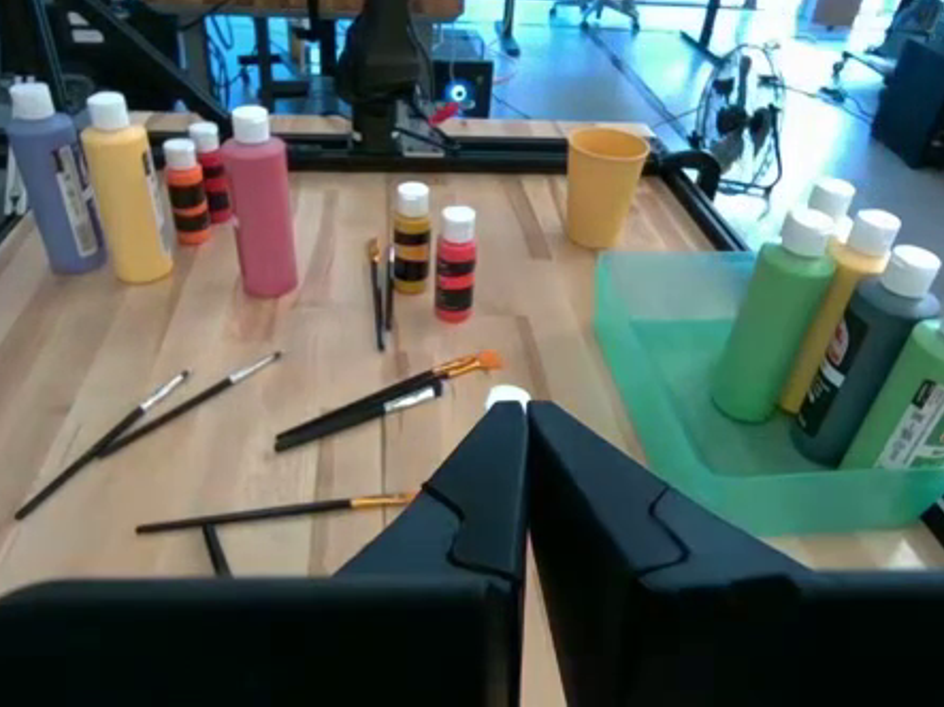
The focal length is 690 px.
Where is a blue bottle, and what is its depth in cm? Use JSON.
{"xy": [41, 133], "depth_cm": 54.7}
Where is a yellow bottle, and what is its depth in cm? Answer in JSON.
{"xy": [861, 256], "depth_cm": 46.0}
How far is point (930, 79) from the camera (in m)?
3.025
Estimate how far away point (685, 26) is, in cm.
477.4
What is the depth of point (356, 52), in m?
0.751
